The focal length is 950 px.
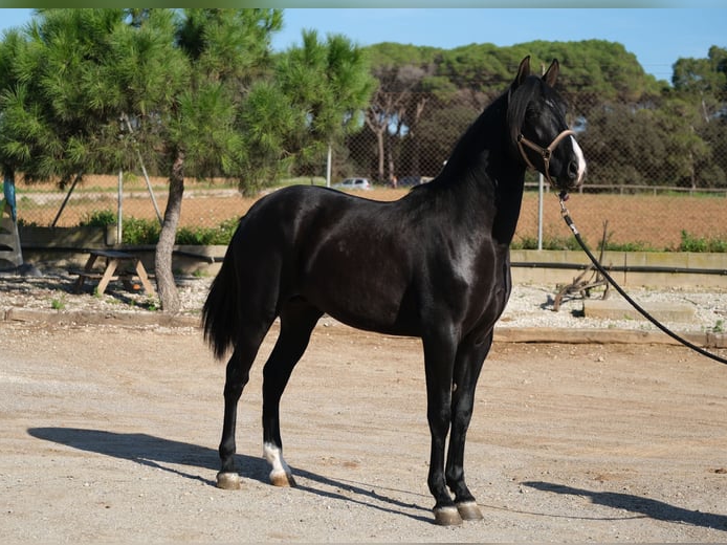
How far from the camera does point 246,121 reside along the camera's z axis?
12.8 metres

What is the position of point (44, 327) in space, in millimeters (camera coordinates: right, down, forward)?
(-3975, 685, 11813)

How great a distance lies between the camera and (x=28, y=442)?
680cm

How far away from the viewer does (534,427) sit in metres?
8.13

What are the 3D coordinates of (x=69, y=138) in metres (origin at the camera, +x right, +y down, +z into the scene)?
(-3.80, -1.73, 12.28)

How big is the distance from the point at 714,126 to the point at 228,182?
17.5 meters

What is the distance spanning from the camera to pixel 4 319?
475 inches

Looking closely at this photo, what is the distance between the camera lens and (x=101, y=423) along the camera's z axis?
25.2 ft

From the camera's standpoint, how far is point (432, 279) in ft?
17.5

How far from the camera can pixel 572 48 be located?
2634 inches

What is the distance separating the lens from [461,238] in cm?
530

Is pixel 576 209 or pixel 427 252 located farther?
pixel 576 209

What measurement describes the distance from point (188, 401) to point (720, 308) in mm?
8367

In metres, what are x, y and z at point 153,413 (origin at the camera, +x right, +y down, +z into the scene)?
(-1.82, 1.22, 8.23)

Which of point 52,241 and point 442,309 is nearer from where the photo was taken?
point 442,309

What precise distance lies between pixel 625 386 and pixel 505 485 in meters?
4.11

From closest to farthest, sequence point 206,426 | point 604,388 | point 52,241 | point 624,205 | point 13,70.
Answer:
point 206,426 < point 604,388 < point 13,70 < point 52,241 < point 624,205

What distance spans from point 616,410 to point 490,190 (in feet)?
14.0

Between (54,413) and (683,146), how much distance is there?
24196mm

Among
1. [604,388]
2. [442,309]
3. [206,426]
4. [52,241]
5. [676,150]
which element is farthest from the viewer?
[676,150]

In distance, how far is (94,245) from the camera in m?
16.1

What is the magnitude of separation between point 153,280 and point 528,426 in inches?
333

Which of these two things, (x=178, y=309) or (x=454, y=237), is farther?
(x=178, y=309)
